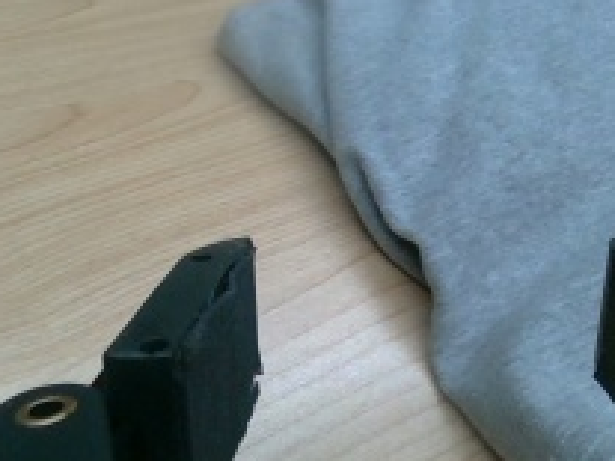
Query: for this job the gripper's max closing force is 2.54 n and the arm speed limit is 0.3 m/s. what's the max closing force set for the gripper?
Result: the max closing force is 2.54 n.
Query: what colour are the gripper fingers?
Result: the gripper fingers are black.
Query: need distance the cloth at [610, 147] to point [286, 19]
[centimeters]
Result: ~13 cm
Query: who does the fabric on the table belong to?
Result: i can't tell who owns it from the photo.
Query: Tell me how far into the scene point [536, 405] sits, measured from the camera. [centimeters]
Result: ~15 cm
Query: Need depth of point [551, 346] from the camera. [centimeters]
Result: ~17 cm
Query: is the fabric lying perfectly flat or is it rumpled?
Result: rumpled, with some folds
